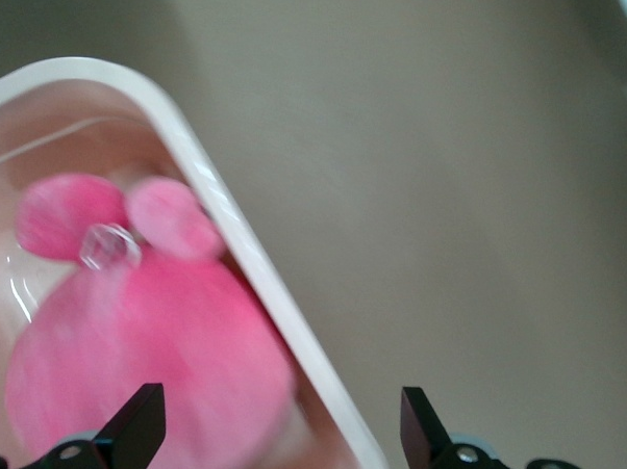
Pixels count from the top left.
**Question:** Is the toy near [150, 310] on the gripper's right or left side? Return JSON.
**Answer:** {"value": "left"}

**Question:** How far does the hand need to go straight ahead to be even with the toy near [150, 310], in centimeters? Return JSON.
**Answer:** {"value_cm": 6.1}

